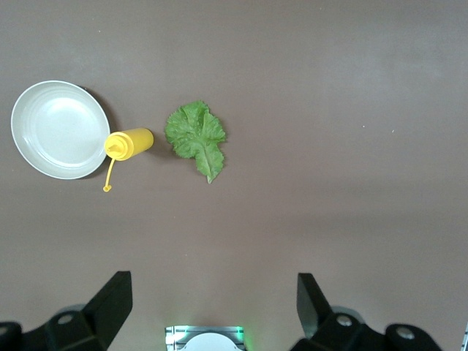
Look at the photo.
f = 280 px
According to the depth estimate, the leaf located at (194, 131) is 581mm from the camera.
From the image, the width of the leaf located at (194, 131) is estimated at 138mm.
